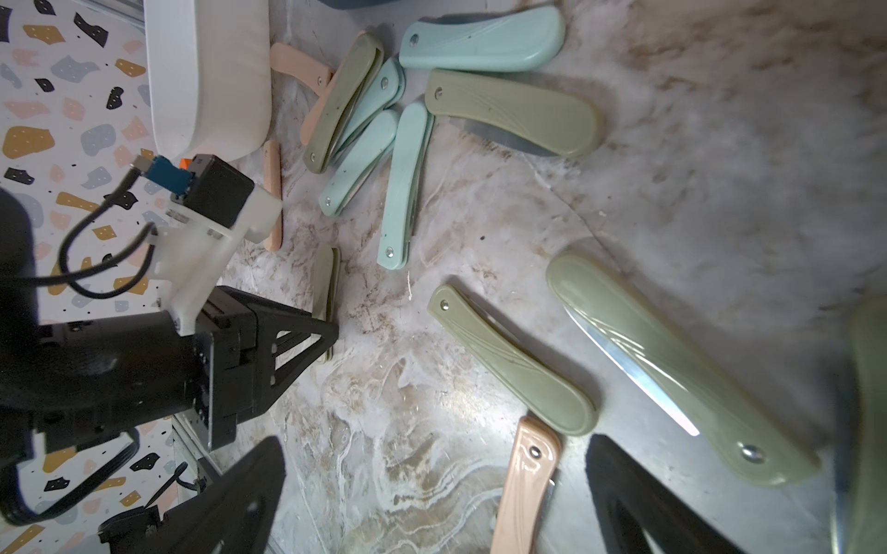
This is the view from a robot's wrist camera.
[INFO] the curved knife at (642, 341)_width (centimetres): 2.6
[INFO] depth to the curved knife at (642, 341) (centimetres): 11.8
